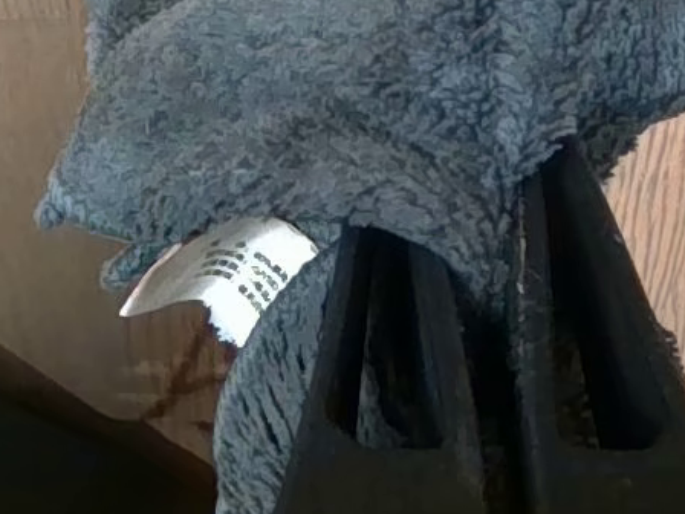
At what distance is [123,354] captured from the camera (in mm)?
563

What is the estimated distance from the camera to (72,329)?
55.7cm

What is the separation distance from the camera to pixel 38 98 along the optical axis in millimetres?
487

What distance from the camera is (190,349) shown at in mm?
558

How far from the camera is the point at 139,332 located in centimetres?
55.6
